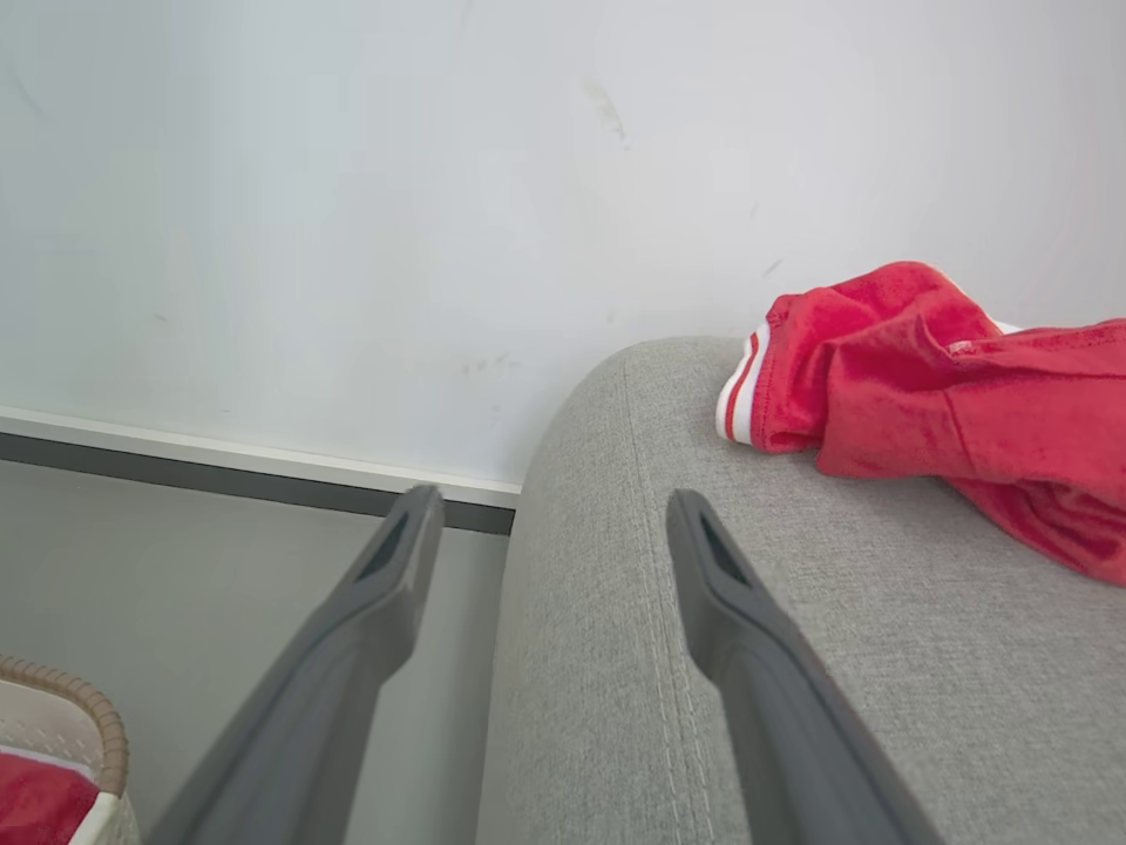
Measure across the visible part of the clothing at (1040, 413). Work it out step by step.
Physical span ≈ 7.2 cm
Edge pixels: (999, 523), (1073, 329)
Apparent span = √((1073 − 999)² + (523 − 329)²) = 208 px
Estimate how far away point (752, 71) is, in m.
0.389
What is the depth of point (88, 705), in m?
0.291
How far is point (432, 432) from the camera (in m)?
0.576
